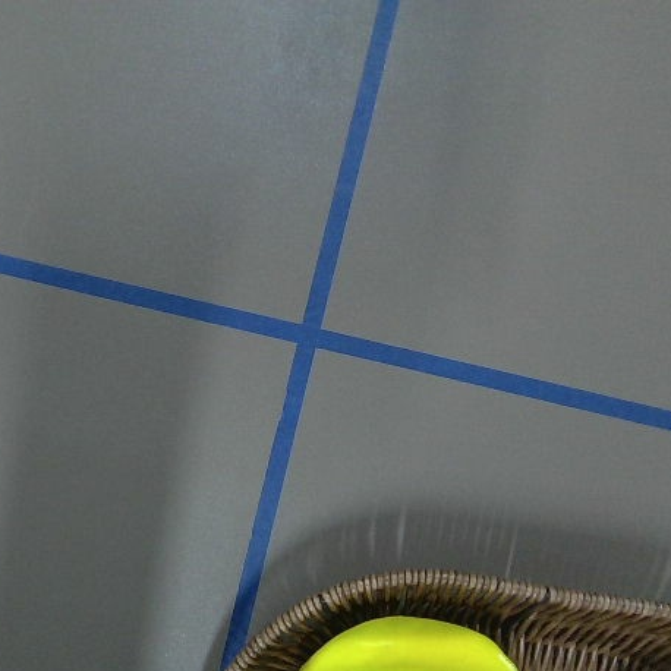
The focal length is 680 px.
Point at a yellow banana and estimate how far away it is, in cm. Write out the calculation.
Pixel: (387, 660)
Edge pixels: (309, 660), (509, 660)
Size in the image = 509 - 309 = 200 px
Actual size ≈ 9.2 cm
Depth = focal length * actual size / size in the image = 680 * 9.2 / 200 = 31.3 cm
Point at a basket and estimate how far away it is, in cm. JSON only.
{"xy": [582, 648], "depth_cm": 33.7}
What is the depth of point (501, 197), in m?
0.352
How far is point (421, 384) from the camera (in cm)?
35.3
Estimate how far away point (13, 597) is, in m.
0.359
